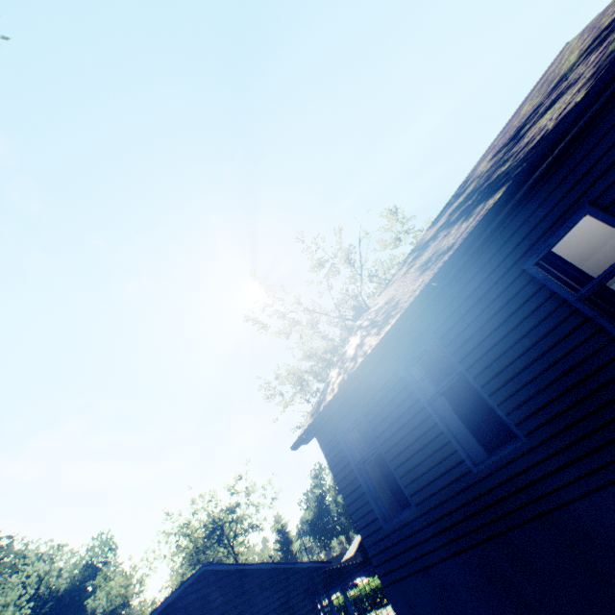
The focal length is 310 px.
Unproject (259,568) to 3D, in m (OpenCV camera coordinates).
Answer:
(-2.36, 12.95, 15.26)

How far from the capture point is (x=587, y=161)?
4.03 metres

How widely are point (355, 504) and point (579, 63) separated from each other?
946 centimetres

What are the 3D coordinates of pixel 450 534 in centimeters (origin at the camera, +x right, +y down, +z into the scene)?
(239, 381, 516)

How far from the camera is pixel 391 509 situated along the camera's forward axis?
23.9 feet

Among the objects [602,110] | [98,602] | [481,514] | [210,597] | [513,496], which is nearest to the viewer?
[602,110]

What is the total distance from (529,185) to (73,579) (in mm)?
109219

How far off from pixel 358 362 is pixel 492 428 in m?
2.69

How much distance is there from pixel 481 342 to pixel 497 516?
260 centimetres

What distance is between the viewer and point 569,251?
10844 mm

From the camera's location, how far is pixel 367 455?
22.1ft

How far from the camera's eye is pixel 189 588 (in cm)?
1358

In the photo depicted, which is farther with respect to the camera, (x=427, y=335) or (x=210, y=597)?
(x=210, y=597)

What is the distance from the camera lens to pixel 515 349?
4559mm

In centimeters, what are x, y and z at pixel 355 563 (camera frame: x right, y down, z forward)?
(262, 1409, 1692)

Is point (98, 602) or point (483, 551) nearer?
point (483, 551)

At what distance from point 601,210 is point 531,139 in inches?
73.1

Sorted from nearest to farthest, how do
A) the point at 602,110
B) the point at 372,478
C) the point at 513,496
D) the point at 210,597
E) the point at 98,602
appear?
the point at 602,110 < the point at 513,496 < the point at 372,478 < the point at 210,597 < the point at 98,602

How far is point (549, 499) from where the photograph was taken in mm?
4141

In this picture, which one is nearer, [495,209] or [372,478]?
[495,209]

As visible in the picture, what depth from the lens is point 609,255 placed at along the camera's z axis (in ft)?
34.9

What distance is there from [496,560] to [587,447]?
2.26 m

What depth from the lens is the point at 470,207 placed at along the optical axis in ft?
20.6
